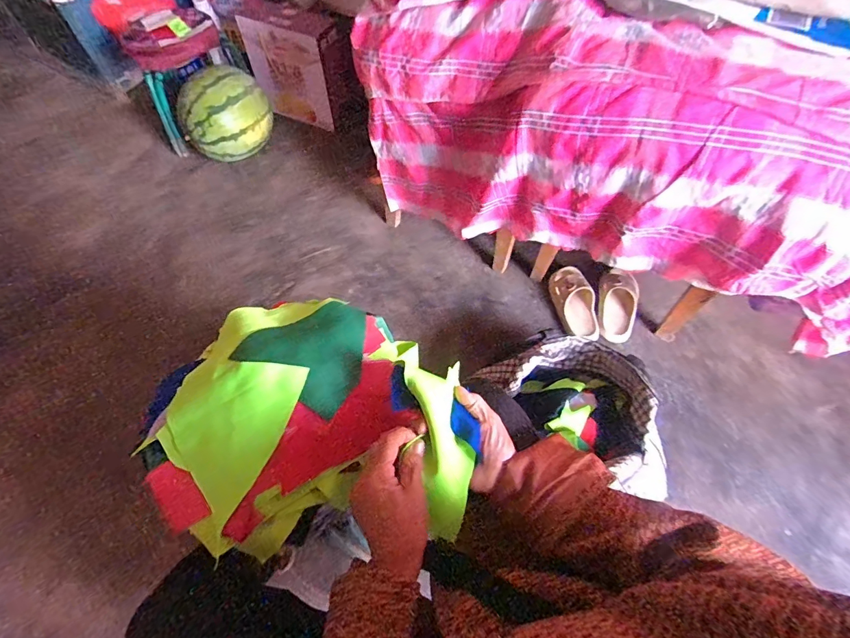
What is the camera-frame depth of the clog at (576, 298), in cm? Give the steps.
Opposite edges: (564, 266), (592, 340)
Actual size across the view ≈ 20.4 cm
Apparent size = √((592 − 564)² + (340 − 266)²) = 79 px
Focal length ≈ 430 px
Depth = focal length × actual size ÷ apparent size = 430 × 20.4 ÷ 79 = 111.0 cm
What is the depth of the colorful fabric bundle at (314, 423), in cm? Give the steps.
Opposite edges: (134, 450), (480, 450)
Actual size across the view ≈ 41.3 cm
Apparent size = 480 − 134 = 346 px
Depth = focal length × actual size ÷ apparent size = 430 × 41.3 ÷ 346 = 51.3 cm
